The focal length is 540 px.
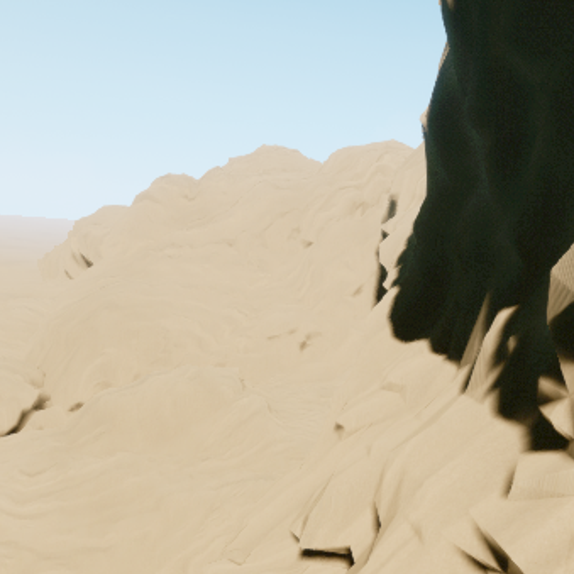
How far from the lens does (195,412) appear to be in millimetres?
26251

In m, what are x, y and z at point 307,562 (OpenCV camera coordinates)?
(0.35, 4.65, 8.64)

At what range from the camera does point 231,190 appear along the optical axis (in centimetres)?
4283

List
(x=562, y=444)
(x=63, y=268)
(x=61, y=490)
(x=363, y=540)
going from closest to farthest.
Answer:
(x=562, y=444)
(x=363, y=540)
(x=61, y=490)
(x=63, y=268)

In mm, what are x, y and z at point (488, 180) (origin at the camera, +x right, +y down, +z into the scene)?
(3211, -1656, 8443)

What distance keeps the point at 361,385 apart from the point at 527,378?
5.46 m

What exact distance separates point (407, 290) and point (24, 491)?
20966 millimetres

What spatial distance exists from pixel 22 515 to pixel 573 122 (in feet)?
83.5

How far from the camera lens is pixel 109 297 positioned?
34583 mm

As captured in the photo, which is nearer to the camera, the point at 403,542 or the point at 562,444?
the point at 562,444

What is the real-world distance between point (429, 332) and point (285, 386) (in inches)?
854

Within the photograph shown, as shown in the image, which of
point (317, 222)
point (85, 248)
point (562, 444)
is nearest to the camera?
point (562, 444)

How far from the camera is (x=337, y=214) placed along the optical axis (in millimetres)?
37525

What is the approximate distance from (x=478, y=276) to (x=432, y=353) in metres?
2.03

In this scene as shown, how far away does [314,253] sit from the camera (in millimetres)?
36822

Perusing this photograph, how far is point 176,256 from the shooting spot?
38906 mm

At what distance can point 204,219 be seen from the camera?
41.7 metres

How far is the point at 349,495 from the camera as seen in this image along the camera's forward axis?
797 cm

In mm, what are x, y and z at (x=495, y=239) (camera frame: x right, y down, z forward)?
(3428, -757, 8610)

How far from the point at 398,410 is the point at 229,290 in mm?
27683

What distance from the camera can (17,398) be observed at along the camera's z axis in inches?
1212

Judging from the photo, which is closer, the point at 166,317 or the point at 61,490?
the point at 61,490

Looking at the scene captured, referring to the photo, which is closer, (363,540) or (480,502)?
(480,502)
